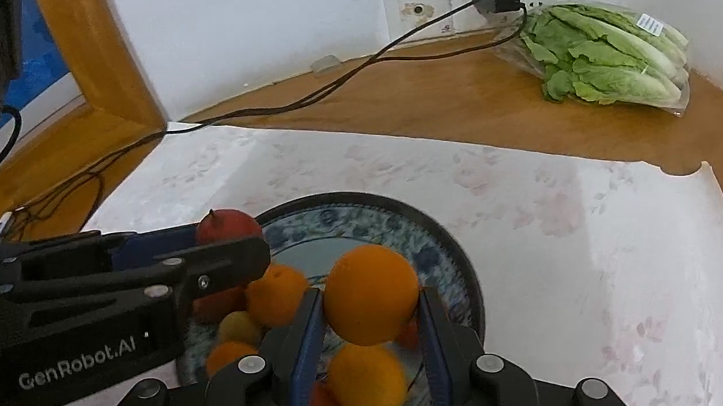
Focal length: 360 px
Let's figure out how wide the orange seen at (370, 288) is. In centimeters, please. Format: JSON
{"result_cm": 3.0}

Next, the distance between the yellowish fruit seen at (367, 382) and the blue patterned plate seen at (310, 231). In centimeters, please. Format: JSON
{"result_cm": 11.9}

